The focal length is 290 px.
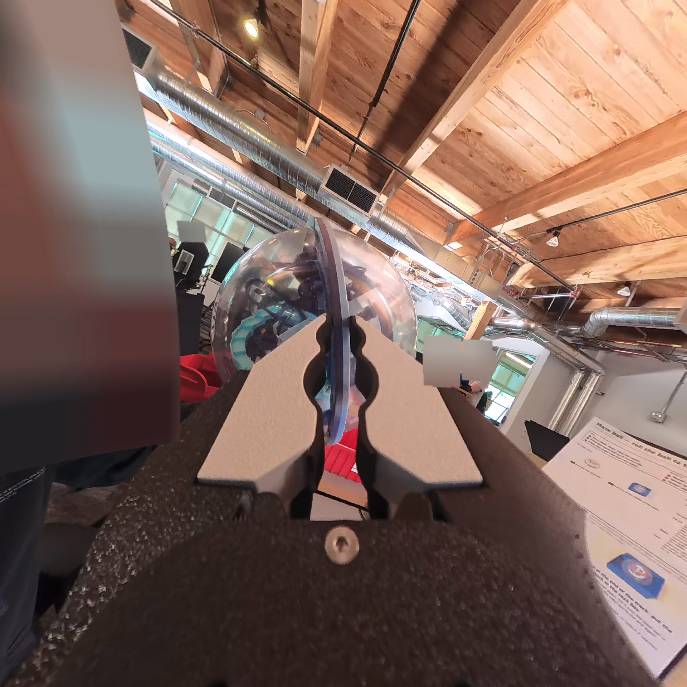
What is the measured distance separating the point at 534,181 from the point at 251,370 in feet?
12.73

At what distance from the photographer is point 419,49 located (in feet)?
7.50

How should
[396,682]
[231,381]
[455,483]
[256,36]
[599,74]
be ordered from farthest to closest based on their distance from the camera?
[256,36]
[599,74]
[231,381]
[455,483]
[396,682]

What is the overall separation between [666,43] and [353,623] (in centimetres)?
295.6

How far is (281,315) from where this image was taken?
165mm

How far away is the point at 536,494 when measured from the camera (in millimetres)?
61

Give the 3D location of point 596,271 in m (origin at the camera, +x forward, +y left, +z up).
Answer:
(3.345, -2.933, 0.837)

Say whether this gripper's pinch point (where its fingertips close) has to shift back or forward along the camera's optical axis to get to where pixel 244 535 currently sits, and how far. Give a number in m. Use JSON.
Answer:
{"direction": "back", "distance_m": 0.102}

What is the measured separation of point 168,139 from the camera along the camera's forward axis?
499.7 centimetres

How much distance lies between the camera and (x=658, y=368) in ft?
13.04

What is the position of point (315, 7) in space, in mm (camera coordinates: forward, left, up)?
(1998, 195, 2328)

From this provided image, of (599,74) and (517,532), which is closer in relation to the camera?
(517,532)

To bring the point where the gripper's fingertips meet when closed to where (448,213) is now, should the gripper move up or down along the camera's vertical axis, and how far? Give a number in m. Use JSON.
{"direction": "up", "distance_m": 1.918}

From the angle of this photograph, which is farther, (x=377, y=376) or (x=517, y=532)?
(x=377, y=376)

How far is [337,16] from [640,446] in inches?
134.92

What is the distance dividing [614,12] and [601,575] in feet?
8.90

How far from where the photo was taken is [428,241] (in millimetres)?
3935

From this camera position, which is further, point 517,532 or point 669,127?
point 669,127

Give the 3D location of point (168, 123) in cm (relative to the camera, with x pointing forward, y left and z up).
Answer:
(485.8, 294.6, 370.6)

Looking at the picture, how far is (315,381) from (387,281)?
0.324 ft

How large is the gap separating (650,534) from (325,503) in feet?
2.27

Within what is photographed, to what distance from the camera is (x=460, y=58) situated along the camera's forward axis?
220.1cm

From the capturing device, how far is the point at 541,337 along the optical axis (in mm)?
4232

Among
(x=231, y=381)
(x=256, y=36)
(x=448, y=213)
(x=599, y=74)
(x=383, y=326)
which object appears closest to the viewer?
(x=231, y=381)

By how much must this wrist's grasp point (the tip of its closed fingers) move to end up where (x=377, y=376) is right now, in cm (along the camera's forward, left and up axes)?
(-5.8, -1.1, -2.5)

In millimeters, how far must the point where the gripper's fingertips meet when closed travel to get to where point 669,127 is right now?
3112

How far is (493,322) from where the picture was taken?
4.86 m
